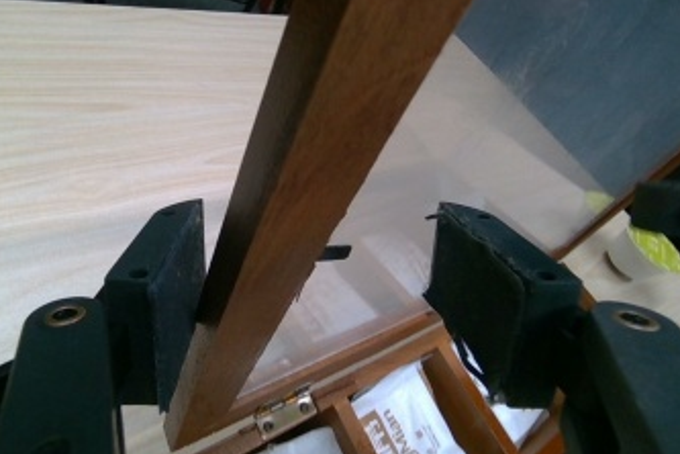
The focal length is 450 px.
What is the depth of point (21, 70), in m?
0.28
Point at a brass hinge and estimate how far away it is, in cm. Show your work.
Position in the image: (284, 412)
Opposite edges: (258, 426), (311, 399)
Size in the image = sqrt((311 - 258)^2 + (426 - 399)^2) = 59 px
True size: about 2.3 cm
Distance = focal length * true size / size in the image = 450 * 2.3 / 59 = 17.5 cm
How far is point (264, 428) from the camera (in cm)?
15.7
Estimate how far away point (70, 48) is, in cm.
30.6
